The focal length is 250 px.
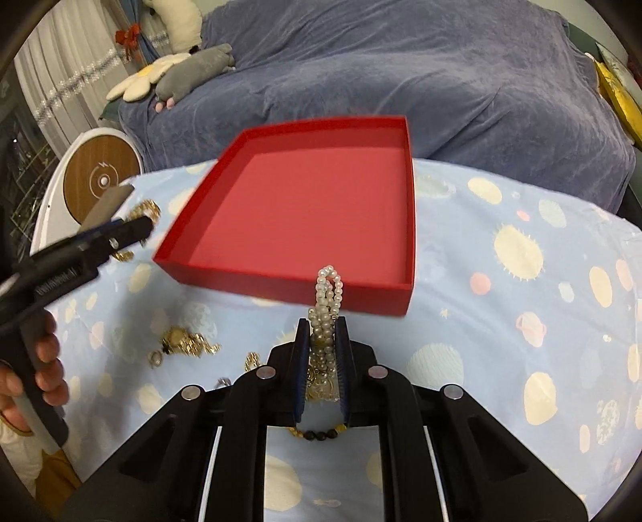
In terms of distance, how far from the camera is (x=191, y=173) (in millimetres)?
375

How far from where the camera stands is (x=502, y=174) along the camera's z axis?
0.554 m

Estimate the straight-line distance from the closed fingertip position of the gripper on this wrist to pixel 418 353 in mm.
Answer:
88

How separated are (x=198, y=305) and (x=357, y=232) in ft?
0.573

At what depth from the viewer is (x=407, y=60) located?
57.3cm

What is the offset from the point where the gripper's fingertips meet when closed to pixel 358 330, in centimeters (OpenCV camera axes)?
(2.7, 1.7, 5.6)

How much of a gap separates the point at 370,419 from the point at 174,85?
129.0 centimetres

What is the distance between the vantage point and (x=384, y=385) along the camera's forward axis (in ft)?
0.210

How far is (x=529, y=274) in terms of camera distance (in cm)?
17.6

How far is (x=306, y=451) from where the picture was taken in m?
0.140

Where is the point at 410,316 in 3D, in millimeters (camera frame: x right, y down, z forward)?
(70, 44, 184)

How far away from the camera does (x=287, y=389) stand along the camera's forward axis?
67 millimetres

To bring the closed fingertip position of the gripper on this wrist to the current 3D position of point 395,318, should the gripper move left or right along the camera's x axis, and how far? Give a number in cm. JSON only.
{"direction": "right", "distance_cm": 5.7}

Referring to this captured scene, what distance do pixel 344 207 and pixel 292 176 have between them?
96 millimetres

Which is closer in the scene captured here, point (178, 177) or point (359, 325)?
point (359, 325)

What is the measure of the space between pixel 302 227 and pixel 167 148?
1.042 metres

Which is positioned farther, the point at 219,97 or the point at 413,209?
the point at 219,97

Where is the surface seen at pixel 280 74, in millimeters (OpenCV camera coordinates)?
(-148, -677, 701)

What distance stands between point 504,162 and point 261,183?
676 mm

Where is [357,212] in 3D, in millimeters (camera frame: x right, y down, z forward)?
(38, -51, 254)

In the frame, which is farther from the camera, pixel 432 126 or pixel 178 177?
pixel 432 126

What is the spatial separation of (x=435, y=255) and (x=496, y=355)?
106 millimetres

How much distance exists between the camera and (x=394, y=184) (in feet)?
0.869

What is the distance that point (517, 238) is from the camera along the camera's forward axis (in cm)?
20.1

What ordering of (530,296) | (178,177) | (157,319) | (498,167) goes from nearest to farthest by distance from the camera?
(530,296) < (157,319) < (178,177) < (498,167)

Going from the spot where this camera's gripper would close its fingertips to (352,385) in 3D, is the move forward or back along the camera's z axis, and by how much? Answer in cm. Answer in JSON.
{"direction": "back", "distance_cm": 6.1}

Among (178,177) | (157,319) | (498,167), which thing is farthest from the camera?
(498,167)
